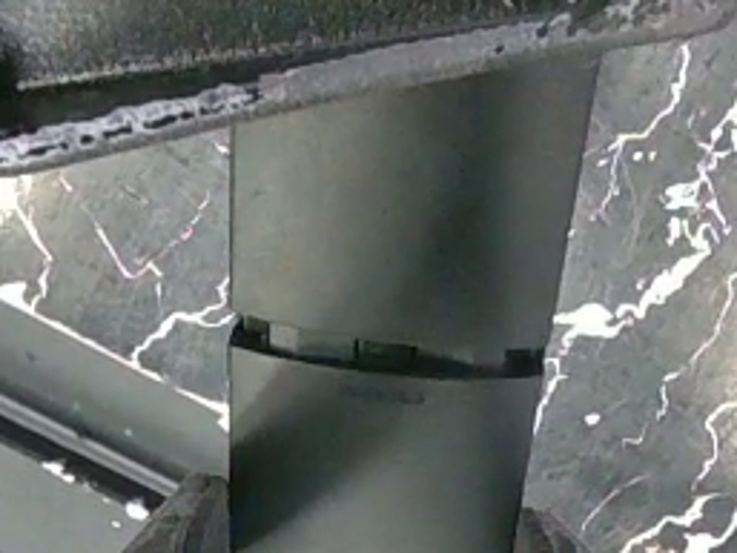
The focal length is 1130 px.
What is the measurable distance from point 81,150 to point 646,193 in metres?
0.215

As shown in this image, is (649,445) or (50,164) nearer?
(50,164)

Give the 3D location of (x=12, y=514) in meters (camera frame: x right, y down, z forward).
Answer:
(-0.112, 0.075, 0.350)

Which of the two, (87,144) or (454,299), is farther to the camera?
(454,299)

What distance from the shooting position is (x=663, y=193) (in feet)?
0.955

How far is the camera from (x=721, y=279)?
29.7cm

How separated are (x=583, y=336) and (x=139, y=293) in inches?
4.90

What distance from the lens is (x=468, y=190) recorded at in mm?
122

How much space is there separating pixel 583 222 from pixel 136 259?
12.3cm

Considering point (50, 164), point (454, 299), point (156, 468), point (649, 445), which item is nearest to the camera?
point (50, 164)

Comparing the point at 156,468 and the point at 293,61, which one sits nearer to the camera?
the point at 293,61

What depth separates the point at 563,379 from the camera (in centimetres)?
31.3

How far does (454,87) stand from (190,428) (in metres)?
0.238

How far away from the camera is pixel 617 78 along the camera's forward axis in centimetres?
28.3

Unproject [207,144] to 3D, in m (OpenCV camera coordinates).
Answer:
(-0.042, -0.034, 0.302)

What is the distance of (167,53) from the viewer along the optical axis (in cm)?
10.8

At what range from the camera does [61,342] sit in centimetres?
33.0

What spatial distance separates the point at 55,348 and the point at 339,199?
0.229 metres

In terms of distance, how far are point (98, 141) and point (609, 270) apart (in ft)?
0.716

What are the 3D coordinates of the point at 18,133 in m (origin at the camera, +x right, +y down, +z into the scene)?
(-0.030, -0.012, 0.100)

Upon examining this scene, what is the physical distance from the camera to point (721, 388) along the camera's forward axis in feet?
1.009

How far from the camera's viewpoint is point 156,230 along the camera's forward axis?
1.023ft

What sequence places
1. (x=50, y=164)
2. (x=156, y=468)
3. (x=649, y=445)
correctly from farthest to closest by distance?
(x=156, y=468) → (x=649, y=445) → (x=50, y=164)
